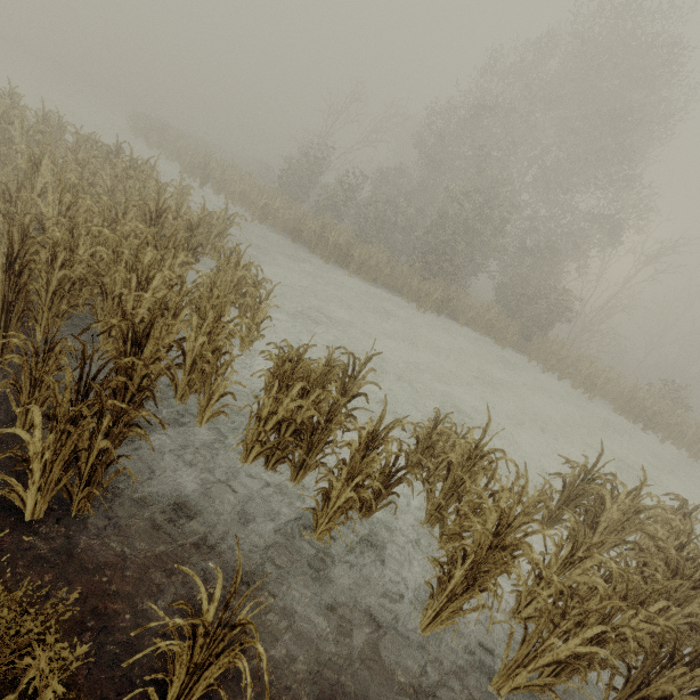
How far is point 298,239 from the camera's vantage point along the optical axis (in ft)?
65.5

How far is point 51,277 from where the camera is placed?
4.80 metres

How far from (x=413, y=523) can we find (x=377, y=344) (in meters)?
6.98

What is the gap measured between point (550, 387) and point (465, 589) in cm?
1643

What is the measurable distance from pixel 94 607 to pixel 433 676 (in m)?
3.16

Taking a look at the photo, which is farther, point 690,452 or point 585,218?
point 585,218

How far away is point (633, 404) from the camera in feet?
59.6

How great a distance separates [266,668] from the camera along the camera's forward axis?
1.83 m

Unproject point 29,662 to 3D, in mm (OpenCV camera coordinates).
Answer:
(-1928, 1881, 2202)

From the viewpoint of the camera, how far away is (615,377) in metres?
21.6

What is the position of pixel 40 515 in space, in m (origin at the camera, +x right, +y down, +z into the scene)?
(-2.72, 1.46, 3.22)

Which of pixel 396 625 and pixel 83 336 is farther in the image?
pixel 83 336

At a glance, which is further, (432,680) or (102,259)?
(102,259)

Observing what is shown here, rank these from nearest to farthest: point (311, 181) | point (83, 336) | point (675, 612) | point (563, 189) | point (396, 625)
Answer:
point (396, 625)
point (675, 612)
point (83, 336)
point (563, 189)
point (311, 181)

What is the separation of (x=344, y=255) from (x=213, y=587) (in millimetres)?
17821

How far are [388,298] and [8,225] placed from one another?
1604 cm

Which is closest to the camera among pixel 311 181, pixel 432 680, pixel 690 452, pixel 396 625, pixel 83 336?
pixel 432 680

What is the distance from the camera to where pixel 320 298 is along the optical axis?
13380 mm

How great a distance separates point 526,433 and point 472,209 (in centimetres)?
1485

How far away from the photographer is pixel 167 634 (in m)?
2.92

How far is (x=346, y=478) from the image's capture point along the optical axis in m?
4.14

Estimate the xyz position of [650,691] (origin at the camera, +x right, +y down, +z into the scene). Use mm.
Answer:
(2864, 3250, 3446)

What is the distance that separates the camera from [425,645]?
3820 millimetres
